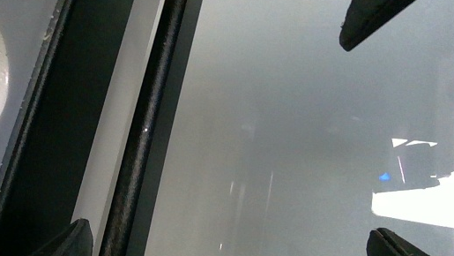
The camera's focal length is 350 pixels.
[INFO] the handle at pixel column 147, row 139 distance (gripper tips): 3.6 centimetres
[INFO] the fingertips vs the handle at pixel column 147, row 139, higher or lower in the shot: lower
